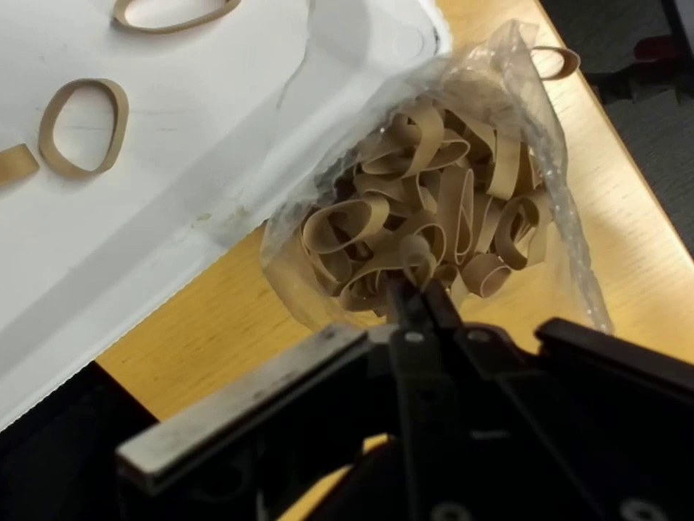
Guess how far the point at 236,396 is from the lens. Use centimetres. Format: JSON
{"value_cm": 10.2}

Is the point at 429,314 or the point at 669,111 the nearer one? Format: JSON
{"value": "point at 429,314"}

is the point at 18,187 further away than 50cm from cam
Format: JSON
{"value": false}

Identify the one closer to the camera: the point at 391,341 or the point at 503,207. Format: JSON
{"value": "point at 391,341"}

